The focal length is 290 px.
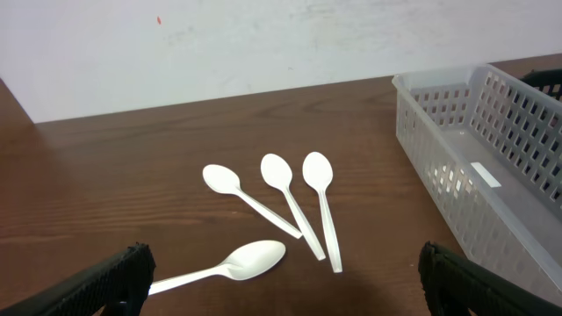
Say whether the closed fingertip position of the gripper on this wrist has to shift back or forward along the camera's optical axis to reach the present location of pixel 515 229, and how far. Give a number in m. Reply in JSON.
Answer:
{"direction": "forward", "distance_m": 0.082}

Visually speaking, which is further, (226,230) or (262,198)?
(262,198)

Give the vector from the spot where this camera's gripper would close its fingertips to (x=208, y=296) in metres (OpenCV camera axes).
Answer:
(-0.067, 0.092, 0.162)

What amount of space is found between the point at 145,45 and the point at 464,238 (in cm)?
58.9

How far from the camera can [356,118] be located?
1.567 ft

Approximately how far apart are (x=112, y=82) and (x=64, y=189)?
26.1 centimetres

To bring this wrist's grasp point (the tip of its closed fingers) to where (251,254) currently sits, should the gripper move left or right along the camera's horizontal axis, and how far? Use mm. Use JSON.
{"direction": "left", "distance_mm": 30}

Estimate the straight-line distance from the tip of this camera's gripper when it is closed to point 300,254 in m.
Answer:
0.197

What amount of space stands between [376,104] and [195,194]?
0.341m

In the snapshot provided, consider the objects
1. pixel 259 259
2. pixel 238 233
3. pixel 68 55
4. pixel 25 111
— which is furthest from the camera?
pixel 25 111

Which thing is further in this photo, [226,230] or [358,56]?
[358,56]

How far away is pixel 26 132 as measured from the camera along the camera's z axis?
593 millimetres

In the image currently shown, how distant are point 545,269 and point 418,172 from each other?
196mm

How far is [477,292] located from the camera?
0.067 meters

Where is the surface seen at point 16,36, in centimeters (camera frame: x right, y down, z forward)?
(-49.4, -22.5, 52.3)

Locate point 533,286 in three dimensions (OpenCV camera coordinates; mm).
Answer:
(150, 77, 170)

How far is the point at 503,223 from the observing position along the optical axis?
0.186 meters

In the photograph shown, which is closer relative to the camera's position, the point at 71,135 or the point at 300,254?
the point at 300,254

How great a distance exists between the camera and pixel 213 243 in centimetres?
30.4

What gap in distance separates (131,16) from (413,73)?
1.600 ft

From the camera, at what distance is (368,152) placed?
399 mm

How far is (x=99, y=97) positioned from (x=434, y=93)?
0.634 metres

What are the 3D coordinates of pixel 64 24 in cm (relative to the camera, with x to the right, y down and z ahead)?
(-39.8, -24.4, 51.3)

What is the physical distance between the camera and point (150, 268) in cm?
9.6

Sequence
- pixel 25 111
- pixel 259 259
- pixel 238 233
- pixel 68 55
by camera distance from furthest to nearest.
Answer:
pixel 25 111 > pixel 68 55 > pixel 238 233 > pixel 259 259

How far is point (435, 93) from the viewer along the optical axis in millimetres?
384

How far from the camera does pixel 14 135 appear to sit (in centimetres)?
58.3
